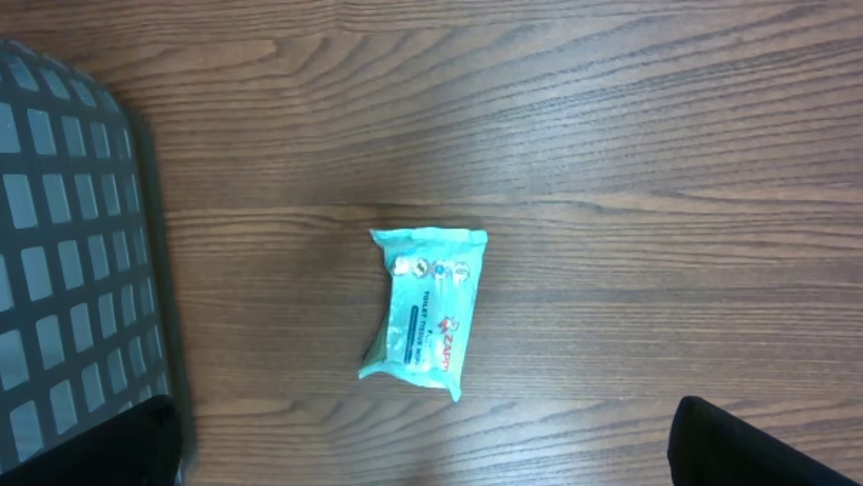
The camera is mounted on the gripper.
Query: Along the gripper's pointing direction, how far is the fingertip plane from the teal packet near column 433, row 256 in metres? Answer in JSON.
Result: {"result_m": 0.238}
Query: What is the lateral distance, with direction, from the gripper tips to the teal packet near column 433, row 256 in metres? Answer in JSON. Positive means right.
Result: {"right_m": 0.011}
